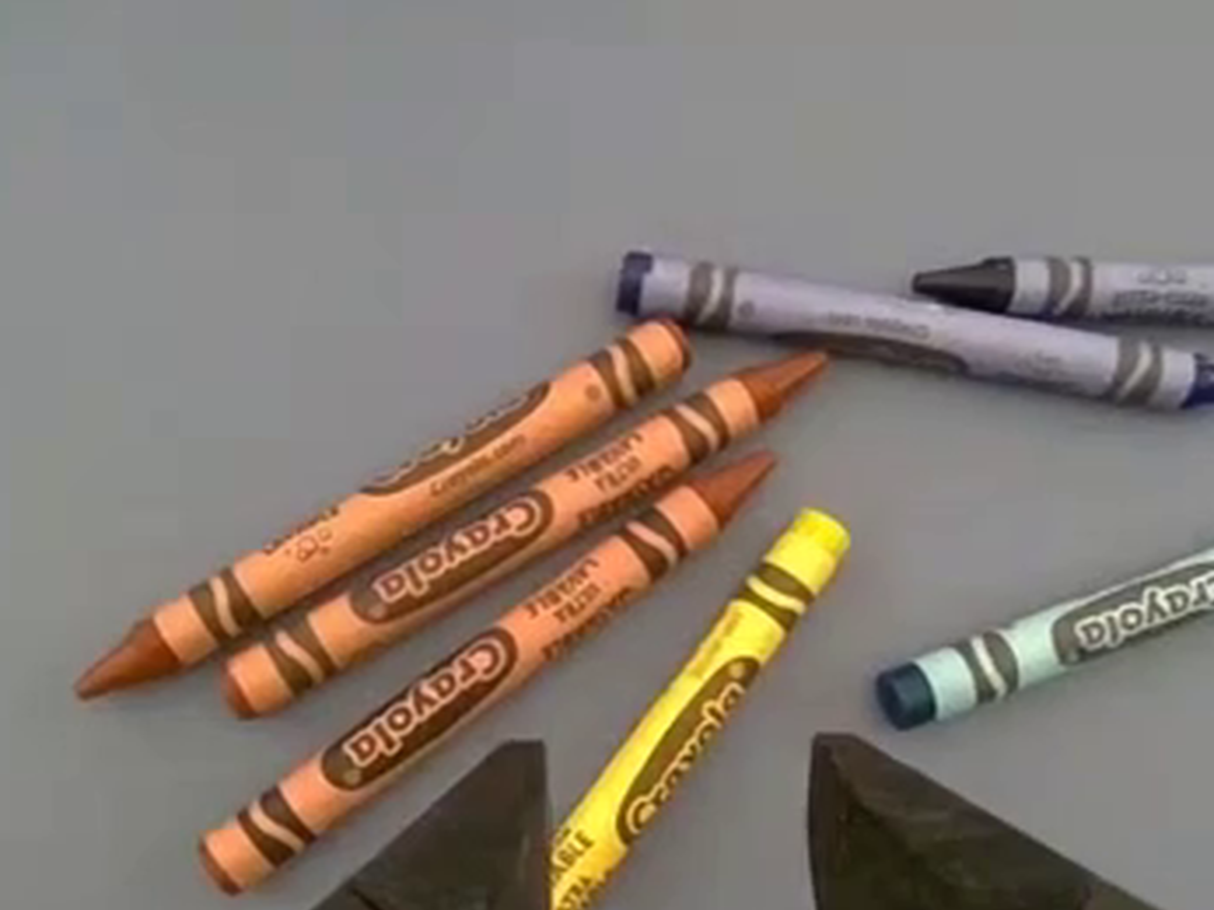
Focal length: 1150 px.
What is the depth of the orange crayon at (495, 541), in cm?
15.5
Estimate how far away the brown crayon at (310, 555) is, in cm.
15.1
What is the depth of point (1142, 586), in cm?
15.5
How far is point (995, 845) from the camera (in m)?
0.081
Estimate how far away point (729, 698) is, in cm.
14.9
